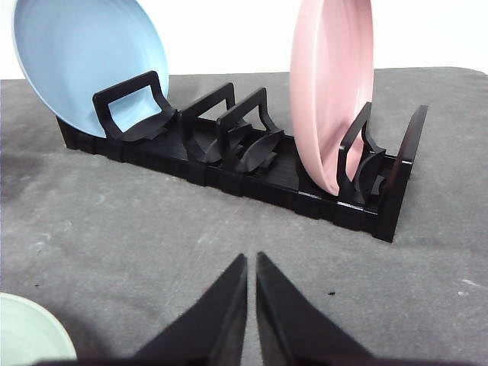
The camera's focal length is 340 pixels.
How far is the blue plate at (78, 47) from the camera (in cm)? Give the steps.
Real span ≈ 18.5 cm
Edges: (22, 68), (167, 68)
Span in pixels = 167 - 22 = 145 px
Distance from the camera = focal length * real span / span in pixels = 340 * 18.5 / 145 = 43.4 cm
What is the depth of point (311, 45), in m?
0.225
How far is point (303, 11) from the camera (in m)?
0.230
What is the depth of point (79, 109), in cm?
40.5
